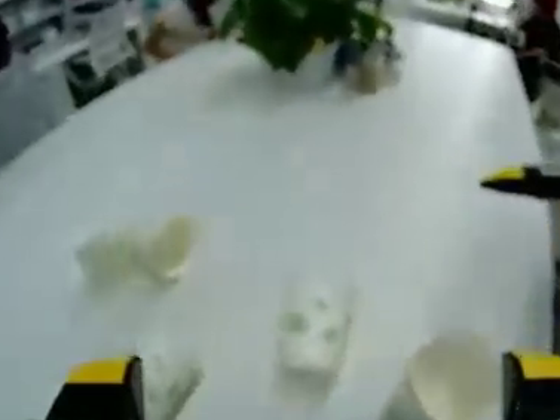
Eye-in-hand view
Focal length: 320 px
lens-to-spot at pixel 364,15 distance: 59.7 centimeters
real distance the leafy green plant at 290,8 to the white bench at 297,186: 36.7 centimeters
the white table at 372,201 distance to camera: 43.0 centimeters
estimated depth of the white bench at 297,186: 46.3 centimeters
closer to camera (the spot at pixel 181,63 vs the spot at pixel 259,175): the spot at pixel 259,175
the spot at pixel 92,11 or the leafy green plant at 290,8 nearer camera: the leafy green plant at 290,8
the spot at pixel 281,374 depth estimate: 27.1 centimeters
